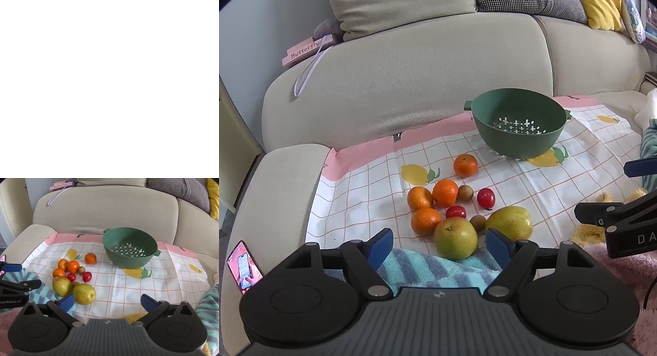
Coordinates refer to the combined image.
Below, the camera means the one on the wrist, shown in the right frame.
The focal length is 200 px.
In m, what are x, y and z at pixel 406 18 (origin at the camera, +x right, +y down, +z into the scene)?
(-0.093, -0.463, 0.433)

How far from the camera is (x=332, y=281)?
5.9cm

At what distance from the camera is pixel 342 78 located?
455 mm

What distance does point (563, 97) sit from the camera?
533 millimetres

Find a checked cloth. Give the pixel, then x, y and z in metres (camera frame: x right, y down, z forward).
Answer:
[361, 191], at (-0.162, 0.019, 0.403)

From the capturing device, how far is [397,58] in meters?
0.461

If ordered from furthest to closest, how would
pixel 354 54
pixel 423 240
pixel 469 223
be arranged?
pixel 354 54 → pixel 423 240 → pixel 469 223

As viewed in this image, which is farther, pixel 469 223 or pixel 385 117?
pixel 385 117

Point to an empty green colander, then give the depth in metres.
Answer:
(517, 123), 0.461 metres

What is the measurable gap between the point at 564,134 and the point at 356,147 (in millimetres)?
541

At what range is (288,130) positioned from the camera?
0.477 m

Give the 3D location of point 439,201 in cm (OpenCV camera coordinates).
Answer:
(-0.1, 3.1, 33.0)

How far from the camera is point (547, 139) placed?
0.311 m

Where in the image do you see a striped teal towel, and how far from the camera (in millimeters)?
(438, 268), 207 millimeters

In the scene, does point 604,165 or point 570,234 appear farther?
point 604,165

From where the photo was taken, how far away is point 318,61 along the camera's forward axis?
428mm

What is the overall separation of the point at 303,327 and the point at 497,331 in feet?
0.176

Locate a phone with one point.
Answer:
(244, 266)

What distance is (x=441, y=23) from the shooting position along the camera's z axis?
1.466ft

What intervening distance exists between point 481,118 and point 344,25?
487 mm

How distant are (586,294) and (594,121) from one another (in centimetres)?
59.9
